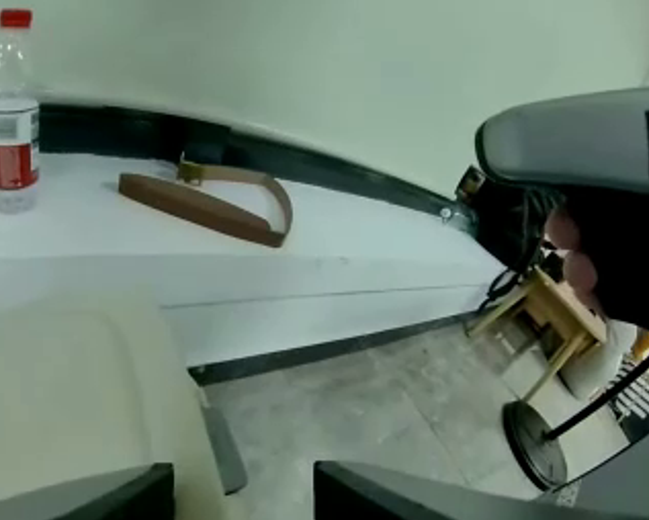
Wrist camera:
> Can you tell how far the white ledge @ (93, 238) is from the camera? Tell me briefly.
It's roughly 11.4 in from the lens.
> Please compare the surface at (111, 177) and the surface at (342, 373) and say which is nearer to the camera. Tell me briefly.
The surface at (111, 177), it seems.
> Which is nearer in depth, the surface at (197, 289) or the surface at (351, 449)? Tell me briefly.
The surface at (197, 289) is closest.
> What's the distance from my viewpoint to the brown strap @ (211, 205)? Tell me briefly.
16.6 in or so.
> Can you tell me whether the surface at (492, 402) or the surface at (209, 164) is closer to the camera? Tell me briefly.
That would be the surface at (209, 164).
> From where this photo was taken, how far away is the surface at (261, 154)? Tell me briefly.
25.7 in, roughly.
